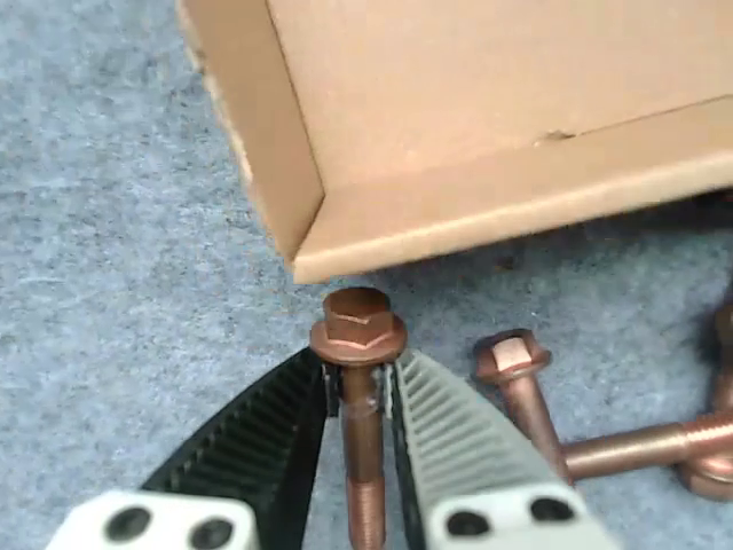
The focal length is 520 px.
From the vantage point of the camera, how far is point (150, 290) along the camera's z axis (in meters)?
0.139

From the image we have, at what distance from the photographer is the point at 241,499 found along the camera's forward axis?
83mm

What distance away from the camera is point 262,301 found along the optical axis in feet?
0.457

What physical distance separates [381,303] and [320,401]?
0.026 meters

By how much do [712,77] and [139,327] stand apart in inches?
6.10

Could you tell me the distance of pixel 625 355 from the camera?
141 mm

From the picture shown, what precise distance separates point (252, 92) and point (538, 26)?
0.068 meters

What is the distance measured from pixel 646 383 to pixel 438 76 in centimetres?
10.0

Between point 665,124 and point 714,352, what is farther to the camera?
point 714,352

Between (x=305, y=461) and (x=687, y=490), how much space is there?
4.82 inches

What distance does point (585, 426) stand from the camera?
5.82 inches

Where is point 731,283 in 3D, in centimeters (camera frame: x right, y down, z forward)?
(9.4, 0.2, 13.4)

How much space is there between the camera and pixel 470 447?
9.0cm

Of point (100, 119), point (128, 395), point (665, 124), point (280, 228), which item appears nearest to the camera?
point (280, 228)

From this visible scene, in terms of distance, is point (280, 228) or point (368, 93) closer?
point (280, 228)

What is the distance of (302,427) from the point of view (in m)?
0.102

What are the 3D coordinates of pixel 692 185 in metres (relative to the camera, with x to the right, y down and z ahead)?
(0.046, -0.013, 0.074)

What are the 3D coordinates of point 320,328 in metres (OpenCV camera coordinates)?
(-0.011, 0.012, 0.118)

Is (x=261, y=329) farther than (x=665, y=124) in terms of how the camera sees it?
Yes

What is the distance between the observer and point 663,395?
0.144 meters

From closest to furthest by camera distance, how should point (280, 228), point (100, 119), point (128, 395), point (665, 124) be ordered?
point (280, 228) → point (665, 124) → point (100, 119) → point (128, 395)

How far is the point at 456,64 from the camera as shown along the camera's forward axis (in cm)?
11.7

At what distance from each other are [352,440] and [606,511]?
0.291 ft
